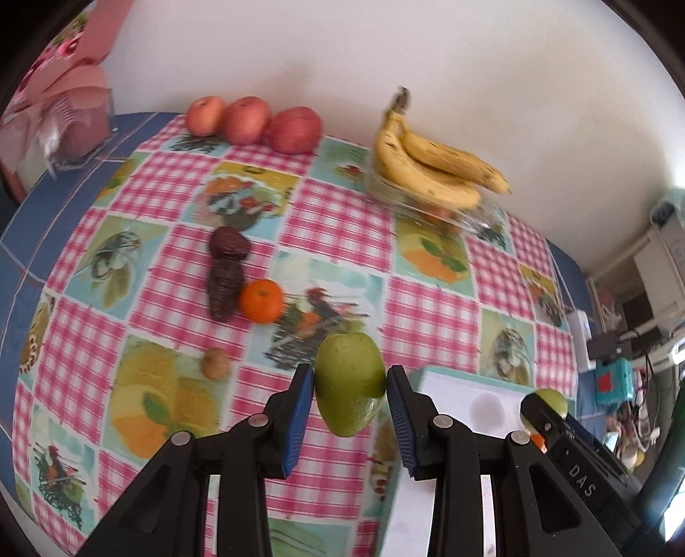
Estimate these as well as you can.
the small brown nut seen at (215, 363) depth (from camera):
7.2in
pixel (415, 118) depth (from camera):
13.1in
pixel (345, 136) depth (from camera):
15.0in
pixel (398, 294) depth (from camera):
10.9in
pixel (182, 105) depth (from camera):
12.5in
